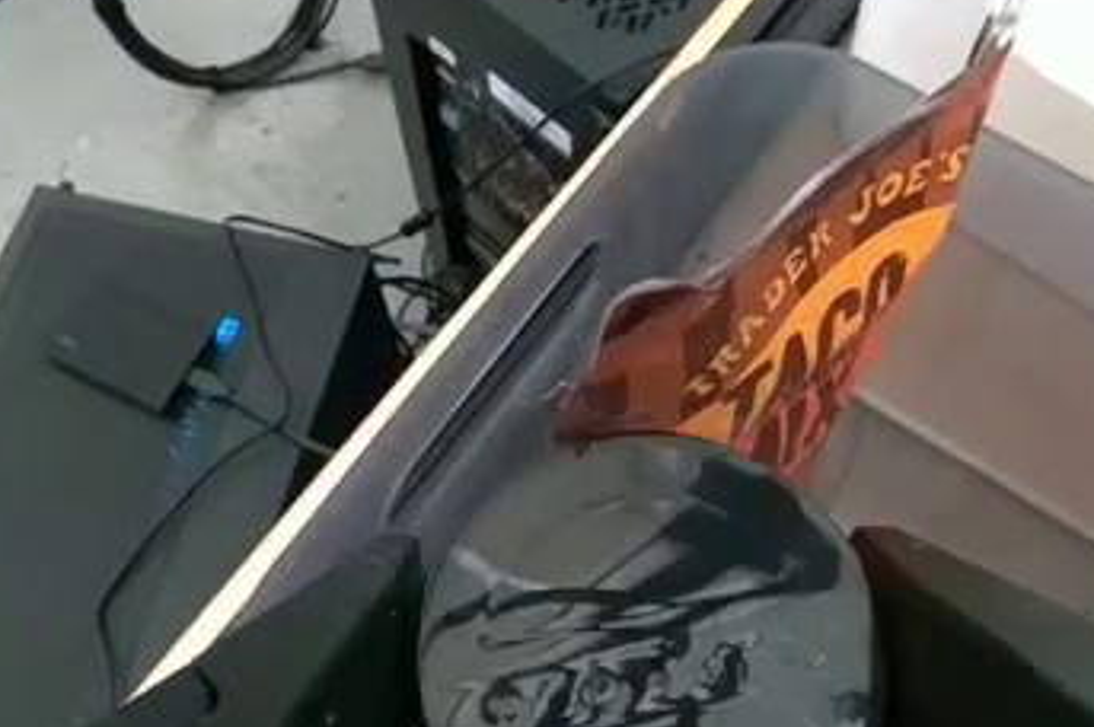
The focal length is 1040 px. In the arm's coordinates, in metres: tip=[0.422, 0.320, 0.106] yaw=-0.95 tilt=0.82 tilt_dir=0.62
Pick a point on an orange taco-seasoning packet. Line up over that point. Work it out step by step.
Orange taco-seasoning packet: at (798, 323)
Going straight down, the gripper lands at: (627, 563)
Offset right in the image ≈ 0.024 m
Offset up in the image ≈ 0.033 m
Image right, in the arm's axes = (cos(yaw), sin(yaw)) = (cos(-0.95), sin(-0.95)) = (0.582, -0.813)
Image up, in the arm's axes = (-sin(yaw), cos(yaw)) = (0.813, 0.582)
Move = offset right × image right + offset up × image up = 0.024 × (0.582, -0.813) + 0.033 × (0.813, 0.582) = (0.041, 0.000) m
New position = tip + move = (0.422, 0.320) + (0.041, 0.000) = (0.463, 0.320) m
Distance to move = √(0.041² + 0.000²) = 0.041 m
Lined up before the move (within 0.02 m)? 0.041 ≥ 0.02, so no
